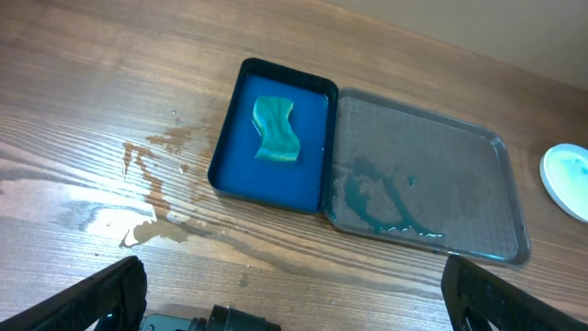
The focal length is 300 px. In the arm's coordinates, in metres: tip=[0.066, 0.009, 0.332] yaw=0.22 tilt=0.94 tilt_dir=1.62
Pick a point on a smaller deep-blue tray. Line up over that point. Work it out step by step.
Smaller deep-blue tray: pixel (288, 185)
Spot straight below the gripper: (231, 305)
Offset right in the image ≈ 0.074 m
Offset up in the image ≈ 0.181 m
Image right, in the arm's axes = (cos(yaw), sin(yaw)) = (cos(0.22), sin(0.22)) = (0.976, 0.218)
Image up, in the arm's axes = (-sin(yaw), cos(yaw)) = (-0.218, 0.976)
Move = offset right × image right + offset up × image up = 0.074 × (0.976, 0.218) + 0.181 × (-0.218, 0.976) = (0.033, 0.193) m
Goal = tip + move = (0.066, 0.009) + (0.033, 0.193) = (0.099, 0.202) m
Length of the move = √(0.033² + 0.193²) = 0.196 m
Lined up before moving (within 0.02 m)? 0.196 ≥ 0.02, so no
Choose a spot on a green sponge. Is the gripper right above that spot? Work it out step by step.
Green sponge: pixel (280, 142)
Spot straight below the gripper: (231, 305)
Offset right in the image ≈ 0.053 m
Offset up in the image ≈ 0.242 m
Image right, in the arm's axes = (cos(yaw), sin(yaw)) = (cos(0.22), sin(0.22)) = (0.976, 0.218)
Image up, in the arm's axes = (-sin(yaw), cos(yaw)) = (-0.218, 0.976)
Move = offset right × image right + offset up × image up = 0.053 × (0.976, 0.218) + 0.242 × (-0.218, 0.976) = (-0.001, 0.248) m
Goal = tip + move = (0.066, 0.009) + (-0.001, 0.248) = (0.065, 0.257) m
Length of the move = √((-0.001)² + 0.248²) = 0.248 m
Lined up (within 0.02 m)? 0.248 ≥ 0.02, so no
